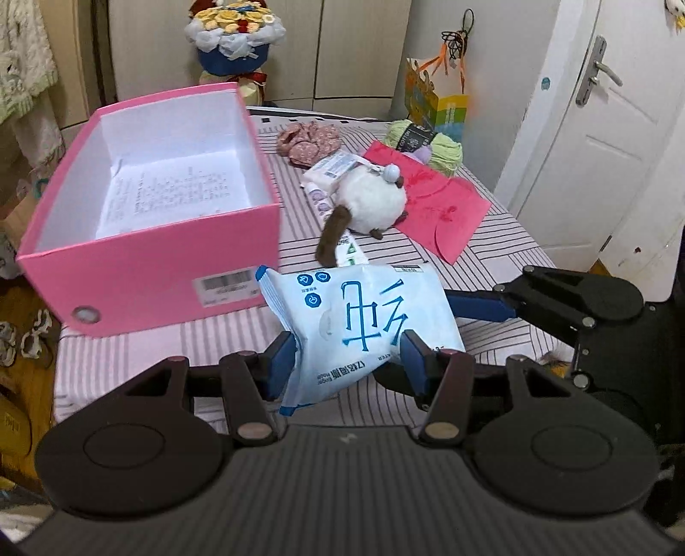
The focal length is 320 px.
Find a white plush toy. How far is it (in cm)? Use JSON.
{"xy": [369, 199], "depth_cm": 32.4}
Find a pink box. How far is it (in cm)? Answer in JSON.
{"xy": [110, 220], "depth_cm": 31.5}
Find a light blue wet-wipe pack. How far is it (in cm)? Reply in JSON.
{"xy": [346, 317], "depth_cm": 16.6}
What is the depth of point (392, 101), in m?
1.23
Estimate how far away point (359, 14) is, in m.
0.89
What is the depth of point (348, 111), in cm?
120.0
